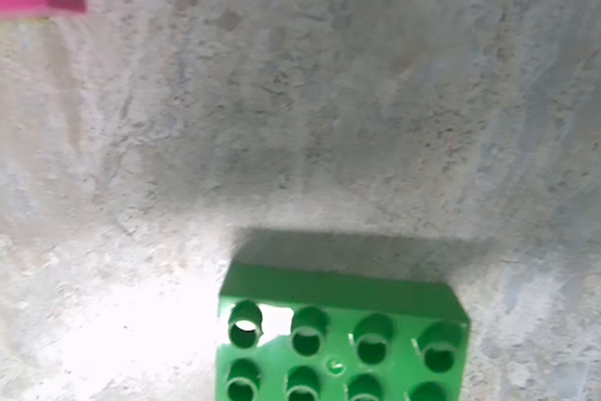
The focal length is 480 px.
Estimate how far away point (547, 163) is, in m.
0.127
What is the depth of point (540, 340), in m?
0.138
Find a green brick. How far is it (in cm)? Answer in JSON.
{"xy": [349, 349], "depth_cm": 12.3}
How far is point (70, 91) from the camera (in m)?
0.140
